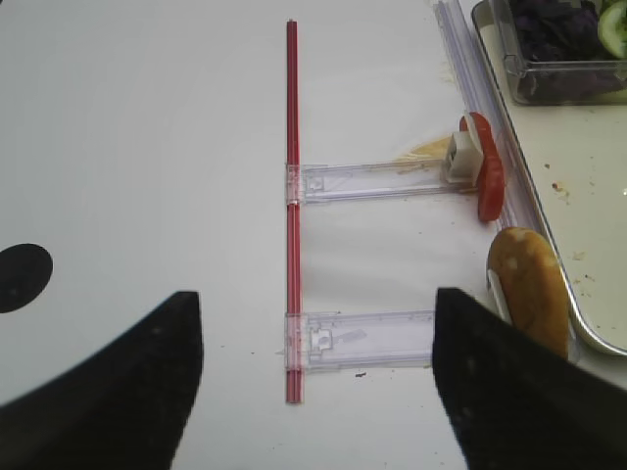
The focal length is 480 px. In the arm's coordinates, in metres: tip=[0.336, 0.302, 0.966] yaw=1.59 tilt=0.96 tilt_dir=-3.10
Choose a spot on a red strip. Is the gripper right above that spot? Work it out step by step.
Red strip: at (295, 291)
Spot straight below the gripper: (327, 448)
Gap right in the picture ≈ -0.020 m
Gap up in the picture ≈ 0.105 m
Picture right, in the arm's axes = (cos(yaw), sin(yaw)) = (cos(1.59), sin(1.59)) = (-0.019, 1.000)
Picture up, in the arm's axes = (-sin(yaw), cos(yaw)) = (-1.000, -0.019)
Move = gap right × picture right + gap up × picture up = -0.020 × (-0.019, 1.000) + 0.105 × (-1.000, -0.019) = (-0.105, -0.022) m
Goal = tip + move = (0.336, 0.302) + (-0.105, -0.022) = (0.231, 0.280) m
Distance to move = √((-0.105)² + (-0.022)²) = 0.107 m
Lined up (within 0.02 m)? 0.107 ≥ 0.02, so no
